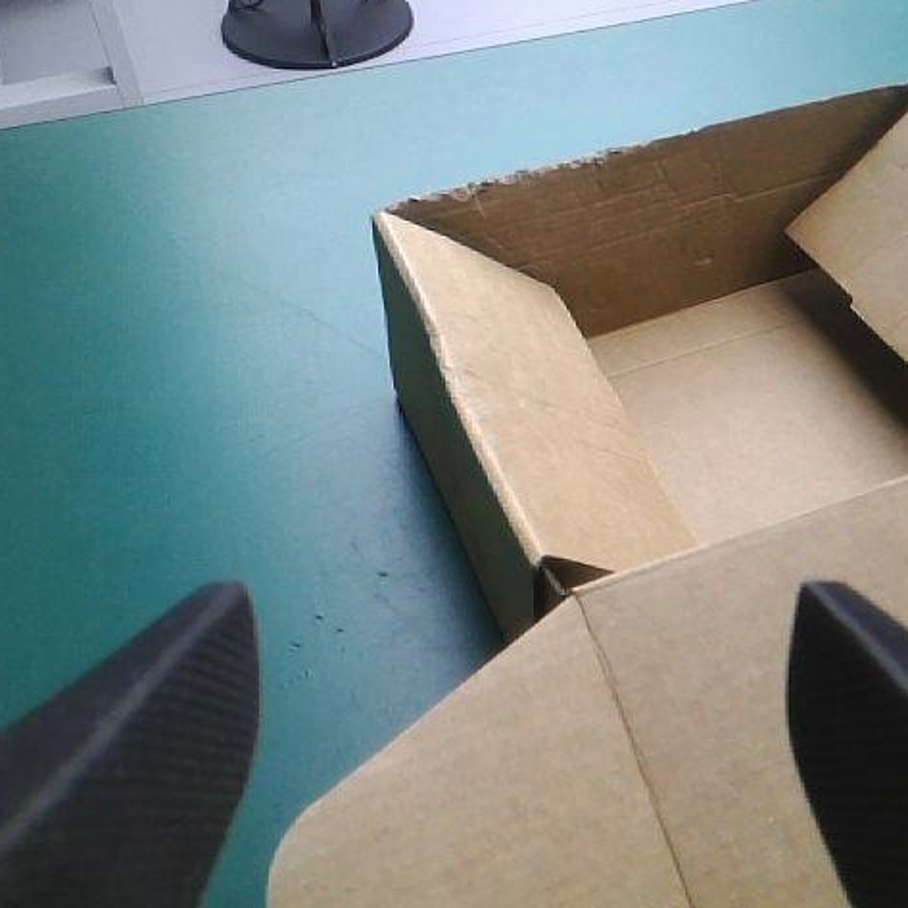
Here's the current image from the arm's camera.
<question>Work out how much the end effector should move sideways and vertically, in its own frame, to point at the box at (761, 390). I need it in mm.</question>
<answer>114 to the right and 84 down</answer>
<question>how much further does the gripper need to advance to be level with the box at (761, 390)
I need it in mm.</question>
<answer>322</answer>
